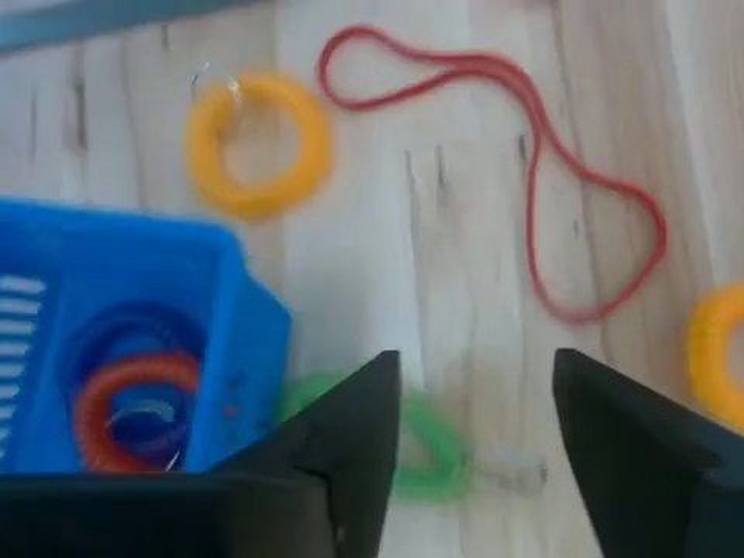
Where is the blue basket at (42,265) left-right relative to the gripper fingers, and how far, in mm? 140 left
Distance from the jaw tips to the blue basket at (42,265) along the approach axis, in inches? 2.3
